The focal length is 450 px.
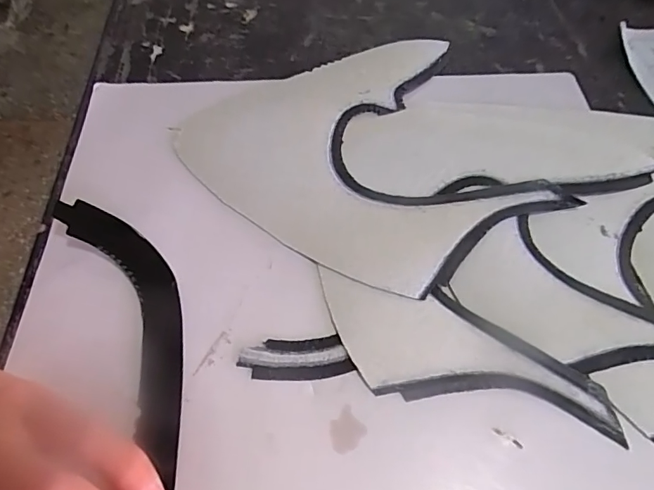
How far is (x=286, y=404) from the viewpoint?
0.193 metres

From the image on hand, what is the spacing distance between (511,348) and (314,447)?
9.6cm

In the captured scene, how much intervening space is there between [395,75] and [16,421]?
0.267m

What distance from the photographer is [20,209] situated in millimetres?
1227

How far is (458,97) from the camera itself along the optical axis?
289 mm

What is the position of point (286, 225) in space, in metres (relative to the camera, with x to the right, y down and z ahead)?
(-0.021, -0.010, 0.236)

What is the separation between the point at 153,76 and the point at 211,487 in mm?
254

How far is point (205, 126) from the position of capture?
277 mm

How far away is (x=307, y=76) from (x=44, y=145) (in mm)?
1332

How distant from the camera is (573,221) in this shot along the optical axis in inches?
9.31

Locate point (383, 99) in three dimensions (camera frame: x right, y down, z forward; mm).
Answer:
(35, -91, 282)

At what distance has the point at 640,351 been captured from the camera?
0.203 m

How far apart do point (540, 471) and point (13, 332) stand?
23.7 centimetres

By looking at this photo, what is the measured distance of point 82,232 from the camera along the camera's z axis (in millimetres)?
222

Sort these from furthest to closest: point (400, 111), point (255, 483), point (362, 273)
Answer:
point (400, 111) → point (362, 273) → point (255, 483)

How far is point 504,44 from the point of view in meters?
0.322

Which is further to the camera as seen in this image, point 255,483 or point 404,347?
point 404,347

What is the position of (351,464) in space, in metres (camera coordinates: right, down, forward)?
(0.010, 0.087, 0.180)

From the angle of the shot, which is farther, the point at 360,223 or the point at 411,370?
the point at 360,223

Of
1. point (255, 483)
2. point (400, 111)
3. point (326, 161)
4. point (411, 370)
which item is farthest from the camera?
point (400, 111)

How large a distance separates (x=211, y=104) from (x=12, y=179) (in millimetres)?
1340

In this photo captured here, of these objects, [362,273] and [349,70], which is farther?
[349,70]

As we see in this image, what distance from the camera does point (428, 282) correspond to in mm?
216
